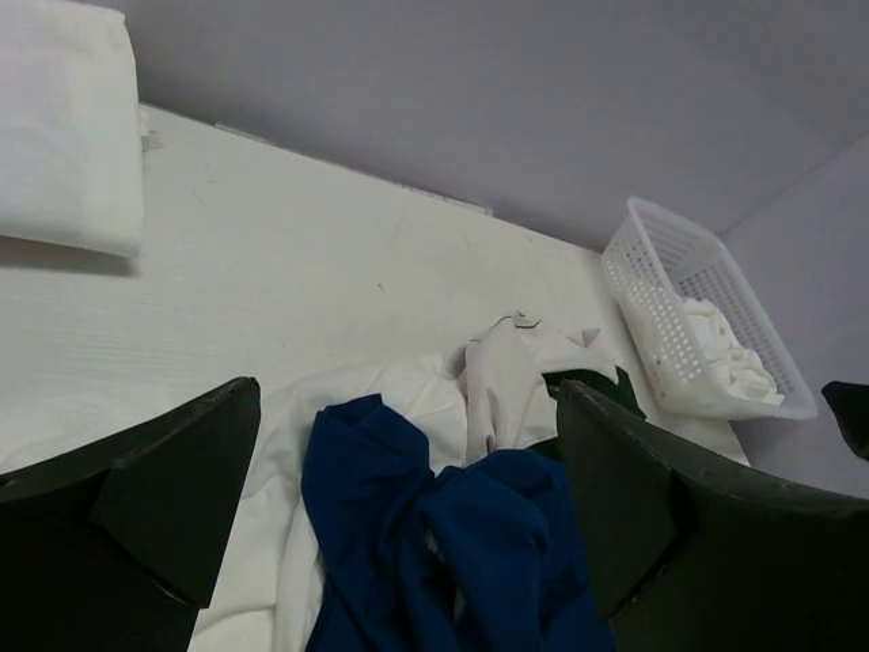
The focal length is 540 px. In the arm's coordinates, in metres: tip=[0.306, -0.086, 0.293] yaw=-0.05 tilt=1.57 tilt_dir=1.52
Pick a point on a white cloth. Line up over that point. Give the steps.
White cloth: pixel (71, 155)
Spot straight below the gripper: (184, 595)
Gap right in the picture ≈ -0.173 m
Gap up in the picture ≈ 0.270 m
Picture right, in the arm's axes = (cos(yaw), sin(yaw)) = (cos(-0.05), sin(-0.05)) = (0.999, -0.050)
Picture up, in the arm's axes = (-sin(yaw), cos(yaw)) = (0.050, 0.999)
Move = gap right × picture right + gap up × picture up = -0.173 × (0.999, -0.050) + 0.270 × (0.050, 0.999) = (-0.159, 0.278) m
New position = tip + move = (0.306, -0.086) + (-0.159, 0.278) = (0.147, 0.192) m
Distance to move = √((-0.159)² + 0.278²) = 0.320 m
Already lined up (within 0.02 m)? 0.320 ≥ 0.02, so no
